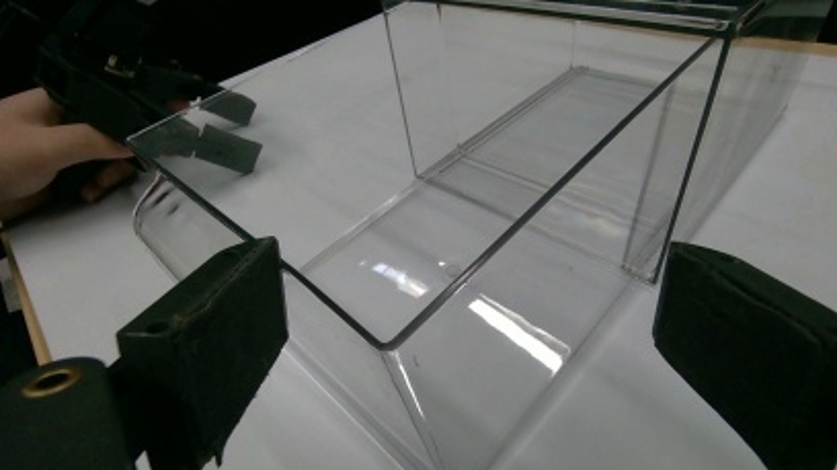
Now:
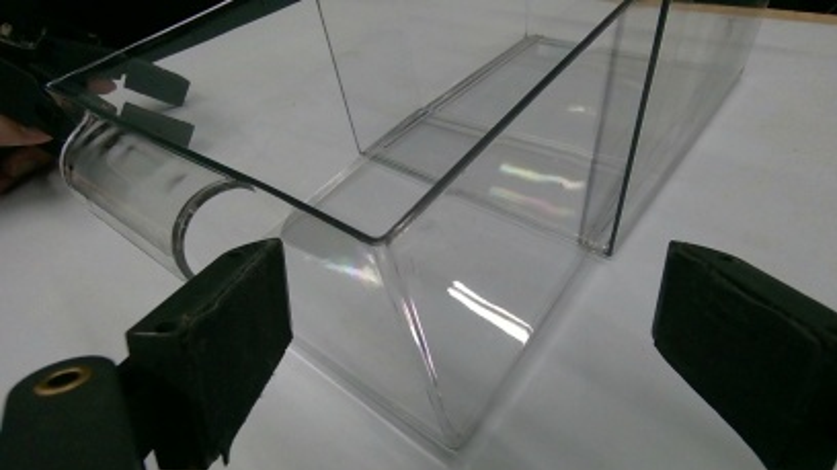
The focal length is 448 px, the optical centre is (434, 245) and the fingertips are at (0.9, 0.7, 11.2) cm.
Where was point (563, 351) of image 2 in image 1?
[603, 366]
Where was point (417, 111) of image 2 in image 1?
[470, 139]
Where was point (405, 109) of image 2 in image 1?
[458, 136]
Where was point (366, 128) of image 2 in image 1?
[423, 152]
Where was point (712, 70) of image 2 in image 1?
[759, 105]
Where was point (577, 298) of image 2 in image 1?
[620, 320]
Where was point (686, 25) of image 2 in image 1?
[737, 61]
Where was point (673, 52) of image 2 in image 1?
[724, 88]
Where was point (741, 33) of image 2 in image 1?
[788, 69]
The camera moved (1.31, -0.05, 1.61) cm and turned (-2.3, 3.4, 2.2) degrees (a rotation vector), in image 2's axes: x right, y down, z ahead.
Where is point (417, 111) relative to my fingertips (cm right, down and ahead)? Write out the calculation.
Match in image 1: (470, 139)
Lens distortion: small
Corrected for the turn = (470, 139) rotated by (2.3, -3.4, -2.2) degrees = (439, 119)
Shift in x = 439 - 417 = 22 px
Pixels from centre = 439 - 434 = 5 px
Depth = (focal length × move right - pixels from centre × move ahead) / shift = (448 × 1.31 - 5 × 1.61) / 22 = (586.88 - 8.05) / 22 = 578.83 / 22 = 26.3 cm
Right of the camera = (x - centre x) × depth / focal length = (417 - 434) × 26.3 / 448 = -1.0 cm
Down from the camera = (y - centre y) × depth / focal length = (111 - 245) × 26.3 / 448 = -7.9 cm
Offset = (right, down, depth) - fingertips = (-1.0, -7.9, 26.3) - (0.9, 0.7, 11.2) = (-1.9, -8.6, 15.1) cm
Would the fingertips close on that exact spot? no
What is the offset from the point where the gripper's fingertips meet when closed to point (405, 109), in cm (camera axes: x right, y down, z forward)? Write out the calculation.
Match in image 1: (458, 136)
Lens distortion: small
Corrected for the turn = (458, 136) rotated by (2.3, -3.4, -2.2) degrees = (427, 117)
Shift in x = 427 - 405 = 22 px
Pixels from centre = 427 - 434 = -7 px
Depth = (focal length × move right - pixels from centre × move ahead) / shift = (448 × 1.31 - (-7) × 1.61) / 22 = (586.88 - (-11.27)) / 22 = 598.15 / 22 = 27.2 cm
Right of the camera = (x - centre x) × depth / focal length = (405 - 434) × 27.2 / 448 = -1.8 cm
Down from the camera = (y - centre y) × depth / focal length = (109 - 245) × 27.2 / 448 = -8.3 cm
Offset = (right, down, depth) - fingertips = (-1.8, -8.3, 27.2) - (0.9, 0.7, 11.2) = (-2.7, -9.0, 16.0) cm
Would the fingertips close on that exact spot? no
